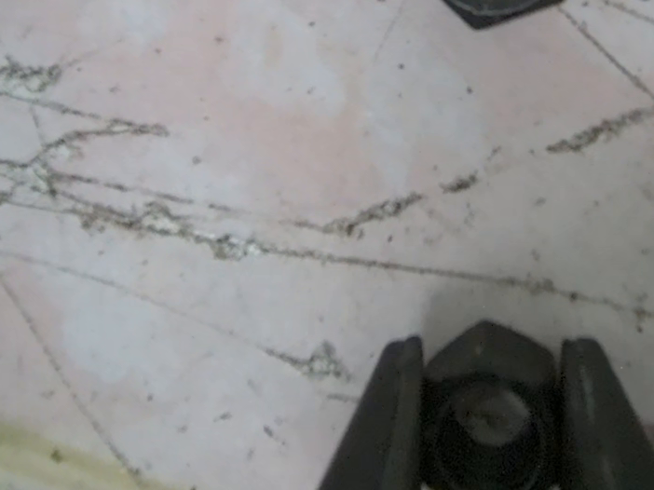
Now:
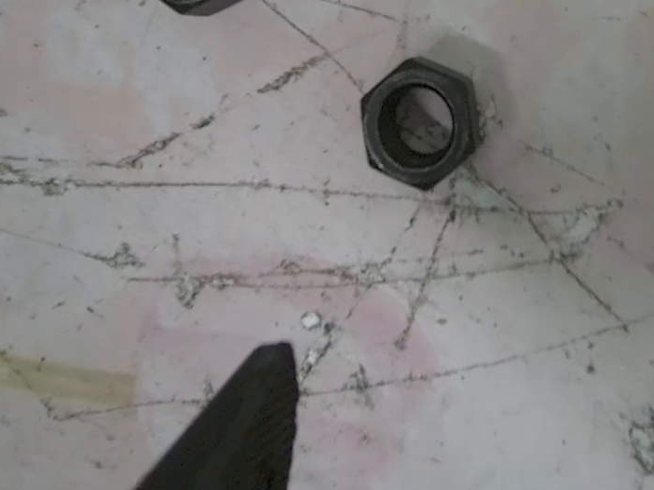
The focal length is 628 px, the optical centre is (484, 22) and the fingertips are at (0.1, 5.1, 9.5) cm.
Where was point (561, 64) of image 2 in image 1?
out of view
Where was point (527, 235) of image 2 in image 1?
out of view
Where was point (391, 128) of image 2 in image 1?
out of view
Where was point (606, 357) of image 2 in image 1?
out of view
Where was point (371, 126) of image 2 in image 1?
out of view
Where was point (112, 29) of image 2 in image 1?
[333, 30]
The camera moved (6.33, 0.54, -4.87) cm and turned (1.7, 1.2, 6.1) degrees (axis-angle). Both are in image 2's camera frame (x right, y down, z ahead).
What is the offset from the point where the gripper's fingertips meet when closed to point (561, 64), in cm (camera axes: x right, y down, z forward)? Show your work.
In image 1: out of view, so can't triangulate
Depth by eye: about 14.2 cm
Right of the camera = (x - centre x) * depth / focal length = (561 - 484) * 14.2 / 628 = 1.7 cm
Down from the camera = (y - centre y) * depth / focal length = (64 - 22) * 14.2 / 628 = 0.9 cm
From the fingertips = (right, down, depth) - fingertips = (1.7, 0.9, 14.2) - (0.1, 5.1, 9.5) = (1.6, -4.2, 4.7) cm
Between the fingers? no
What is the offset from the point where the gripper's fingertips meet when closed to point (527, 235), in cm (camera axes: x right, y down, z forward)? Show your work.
In image 1: out of view, so can't triangulate
Depth by eye: about 14.1 cm
Right of the camera: about 1.0 cm
Down from the camera: about 4.5 cm
From the fingertips = (right, down, depth) - fingertips = (1.0, 4.5, 14.1) - (0.1, 5.1, 9.5) = (0.9, -0.6, 4.6) cm
Between the fingers? no
